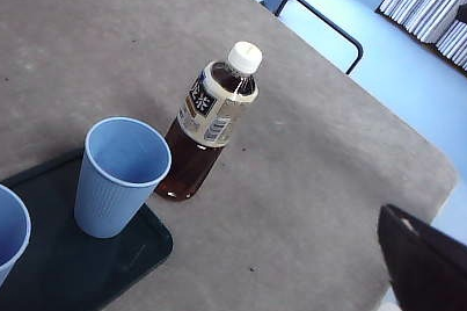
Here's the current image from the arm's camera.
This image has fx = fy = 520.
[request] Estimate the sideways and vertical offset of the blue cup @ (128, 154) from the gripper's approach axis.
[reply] left by 0.061 m, then down by 0.179 m
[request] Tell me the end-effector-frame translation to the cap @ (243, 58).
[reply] right by 0.058 m, then down by 0.076 m, then forward by 0.400 m
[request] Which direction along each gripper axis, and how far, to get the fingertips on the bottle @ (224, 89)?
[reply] right by 0.039 m, then down by 0.108 m, then forward by 0.396 m
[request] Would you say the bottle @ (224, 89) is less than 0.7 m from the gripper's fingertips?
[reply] yes
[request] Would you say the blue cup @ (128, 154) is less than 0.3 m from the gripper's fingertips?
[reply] no
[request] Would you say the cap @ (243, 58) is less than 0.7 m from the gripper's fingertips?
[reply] yes
